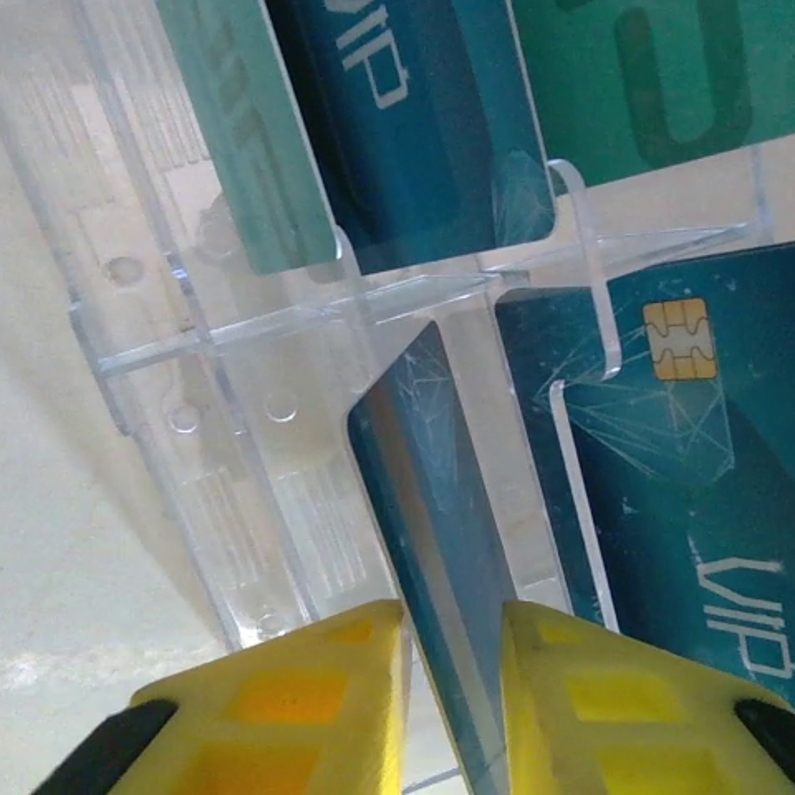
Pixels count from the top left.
> To centre the teal-green card seen at (717, 68) in a zoomed-in view, which direction should the view window pan, left or right?
right
> If the photo is revealed on screen with an upward wipe, which of the blue VIP card seen at (784, 499) or the teal-green card seen at (717, 68) shows up first?
the blue VIP card
